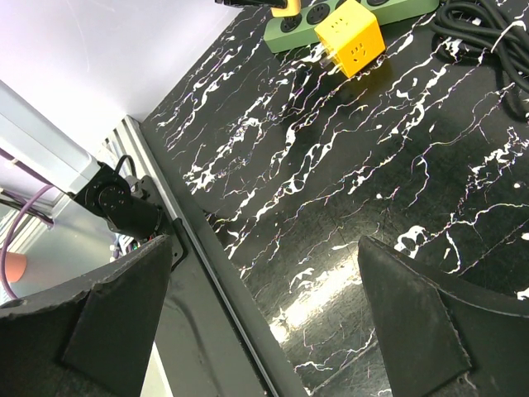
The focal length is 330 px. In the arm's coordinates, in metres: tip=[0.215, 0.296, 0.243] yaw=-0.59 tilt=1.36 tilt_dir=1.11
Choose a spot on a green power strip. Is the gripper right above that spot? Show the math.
Green power strip: at (392, 11)
Going straight down, the gripper lands at: (379, 305)
Offset right in the picture ≈ 0.079 m
Offset up in the picture ≈ 0.357 m
Picture right, in the arm's axes = (cos(yaw), sin(yaw)) = (cos(-0.59), sin(-0.59)) = (0.831, -0.556)
Picture up, in the arm's axes = (-sin(yaw), cos(yaw)) = (0.556, 0.831)
Move = offset right × picture right + offset up × picture up = 0.079 × (0.831, -0.556) + 0.357 × (0.556, 0.831) = (0.264, 0.253) m
Goal = tip + move = (0.215, 0.296) + (0.264, 0.253) = (0.479, 0.549) m
Length of the move = √(0.264² + 0.253²) = 0.366 m
Lined up (within 0.02 m)? 0.366 ≥ 0.02, so no
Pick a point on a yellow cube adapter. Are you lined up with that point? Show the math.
Yellow cube adapter: at (350, 35)
Going straight down, the gripper lands at: (379, 305)
Offset right in the picture ≈ 0.027 m (measured parallel to the ground, though from here the point appears left of the landing spot)
Offset up in the picture ≈ 0.302 m
Picture right, in the arm's axes = (cos(yaw), sin(yaw)) = (cos(-0.59), sin(-0.59)) = (0.831, -0.556)
Picture up, in the arm's axes = (-sin(yaw), cos(yaw)) = (0.556, 0.831)
Move = offset right × picture right + offset up × picture up = 0.027 × (0.831, -0.556) + 0.302 × (0.556, 0.831) = (0.190, 0.236) m
Goal = tip + move = (0.215, 0.296) + (0.190, 0.236) = (0.405, 0.532) m
Length of the move = √(0.190² + 0.236²) = 0.303 m
Lined up (within 0.02 m)? 0.303 ≥ 0.02, so no
